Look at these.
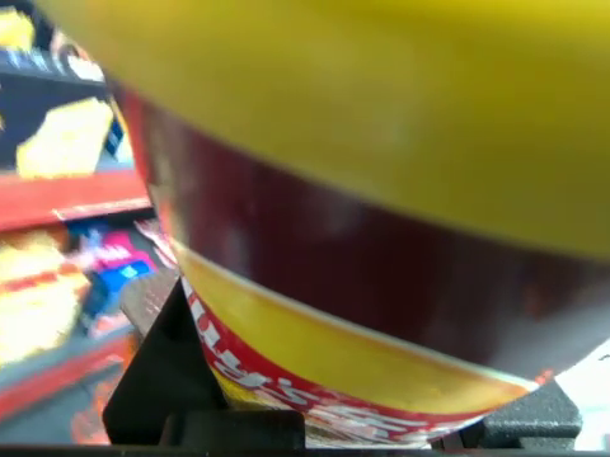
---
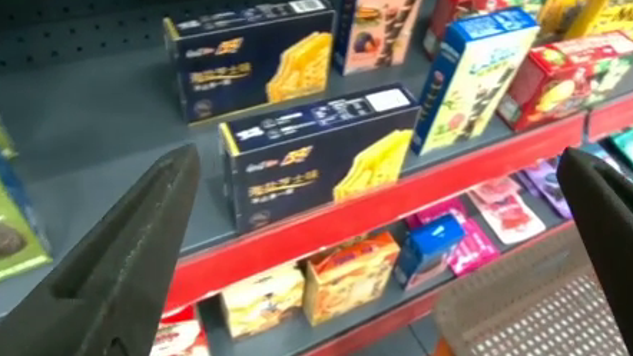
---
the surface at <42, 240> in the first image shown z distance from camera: 692 millimeters
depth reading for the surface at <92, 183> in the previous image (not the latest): 427 millimeters
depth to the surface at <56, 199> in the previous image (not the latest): 399 millimeters
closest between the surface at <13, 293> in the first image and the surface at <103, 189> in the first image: the surface at <103, 189> in the first image
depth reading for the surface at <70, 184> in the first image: 407 millimeters
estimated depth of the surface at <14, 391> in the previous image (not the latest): 662 millimeters
